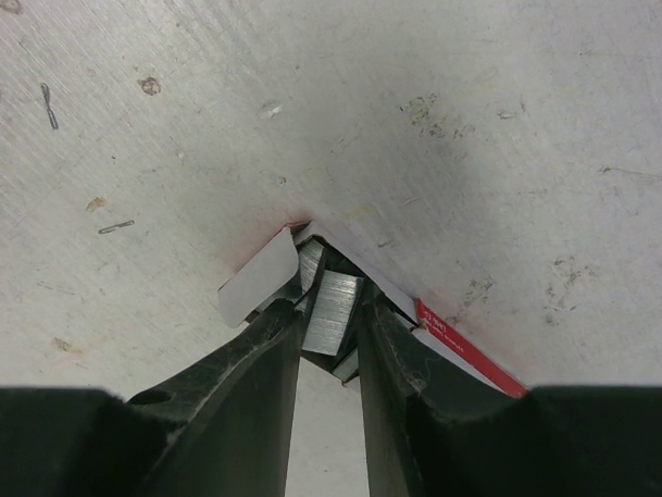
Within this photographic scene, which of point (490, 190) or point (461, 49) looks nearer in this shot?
point (461, 49)

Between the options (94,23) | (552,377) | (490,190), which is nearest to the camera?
(94,23)

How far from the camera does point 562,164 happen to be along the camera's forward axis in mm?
136

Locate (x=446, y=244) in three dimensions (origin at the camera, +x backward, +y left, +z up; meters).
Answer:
(-0.151, -0.037, 0.001)

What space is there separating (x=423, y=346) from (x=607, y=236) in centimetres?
8.7

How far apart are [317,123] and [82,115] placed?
6.6 centimetres

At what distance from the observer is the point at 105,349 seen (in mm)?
179

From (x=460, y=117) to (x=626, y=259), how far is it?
0.250 ft

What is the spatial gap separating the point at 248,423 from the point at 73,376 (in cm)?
15.2

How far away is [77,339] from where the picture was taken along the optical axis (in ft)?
0.58

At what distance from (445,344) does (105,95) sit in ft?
0.42

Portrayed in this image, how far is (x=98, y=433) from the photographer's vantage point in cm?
3.2

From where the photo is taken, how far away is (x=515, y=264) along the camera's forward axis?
0.506 feet

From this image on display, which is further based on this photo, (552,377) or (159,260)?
(552,377)

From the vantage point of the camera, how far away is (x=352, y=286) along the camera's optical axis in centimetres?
14.7

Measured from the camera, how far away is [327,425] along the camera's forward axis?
20.0cm

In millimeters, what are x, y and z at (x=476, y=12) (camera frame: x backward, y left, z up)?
(-115, -36, 58)

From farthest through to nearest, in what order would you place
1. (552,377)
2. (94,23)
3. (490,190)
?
1. (552,377)
2. (490,190)
3. (94,23)

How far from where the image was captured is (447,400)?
0.07 metres

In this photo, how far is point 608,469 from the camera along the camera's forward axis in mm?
30

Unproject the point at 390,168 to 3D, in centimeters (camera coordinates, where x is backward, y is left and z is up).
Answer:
(-13.8, -1.8, 2.3)
